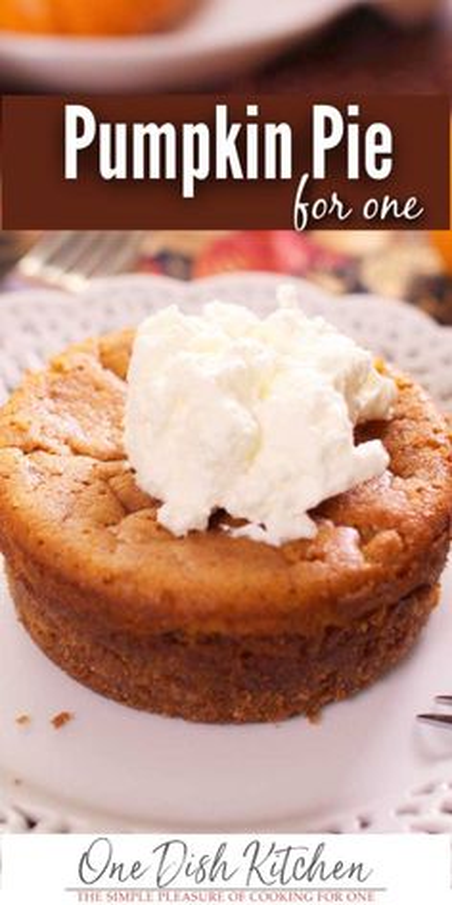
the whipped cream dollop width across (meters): 0.062
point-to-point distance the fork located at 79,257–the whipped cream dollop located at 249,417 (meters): 0.189
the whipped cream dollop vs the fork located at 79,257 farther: fork
